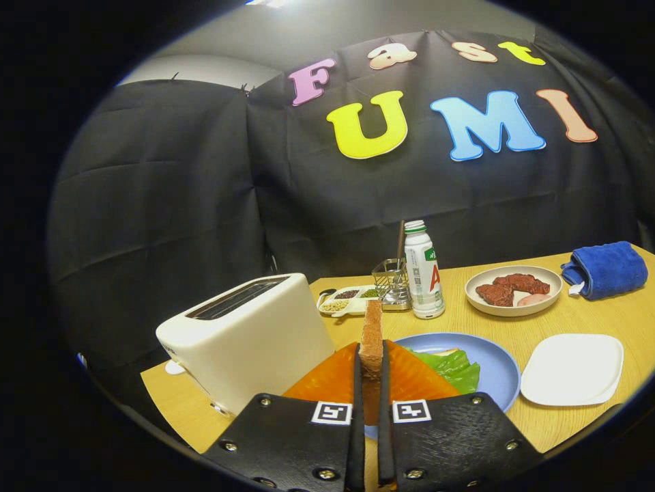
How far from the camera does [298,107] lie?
0.848 m

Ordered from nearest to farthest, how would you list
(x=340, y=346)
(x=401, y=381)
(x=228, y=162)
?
(x=401, y=381), (x=340, y=346), (x=228, y=162)

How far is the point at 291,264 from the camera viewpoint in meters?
1.005

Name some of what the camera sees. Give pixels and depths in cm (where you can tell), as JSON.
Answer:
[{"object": "greens", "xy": [456, 367], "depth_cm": 17.6}, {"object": "toaster", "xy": [248, 335], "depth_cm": 18.3}, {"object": "worktop", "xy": [636, 321]}, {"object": "bread slice", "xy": [373, 338]}, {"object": "bare white tray", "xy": [572, 369]}, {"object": "blue plate", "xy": [497, 369], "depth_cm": 15.4}]

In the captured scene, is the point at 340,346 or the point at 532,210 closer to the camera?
the point at 340,346

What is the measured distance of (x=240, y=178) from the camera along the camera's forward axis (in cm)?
95.4

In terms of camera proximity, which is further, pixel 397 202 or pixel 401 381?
pixel 397 202

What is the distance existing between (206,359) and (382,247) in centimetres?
69.5

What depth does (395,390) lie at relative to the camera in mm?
69

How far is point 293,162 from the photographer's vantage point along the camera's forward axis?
88.0 centimetres

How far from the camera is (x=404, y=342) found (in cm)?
26.1

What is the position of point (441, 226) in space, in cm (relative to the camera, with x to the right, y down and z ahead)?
(35.8, -7.3, 63.1)

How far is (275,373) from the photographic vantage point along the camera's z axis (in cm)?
19.1

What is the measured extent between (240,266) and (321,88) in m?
1.007

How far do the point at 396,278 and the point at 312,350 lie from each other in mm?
258

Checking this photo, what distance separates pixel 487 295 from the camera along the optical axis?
0.323m

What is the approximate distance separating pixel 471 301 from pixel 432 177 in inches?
19.11

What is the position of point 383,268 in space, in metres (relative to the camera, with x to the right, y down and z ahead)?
(0.139, 0.064, 0.539)
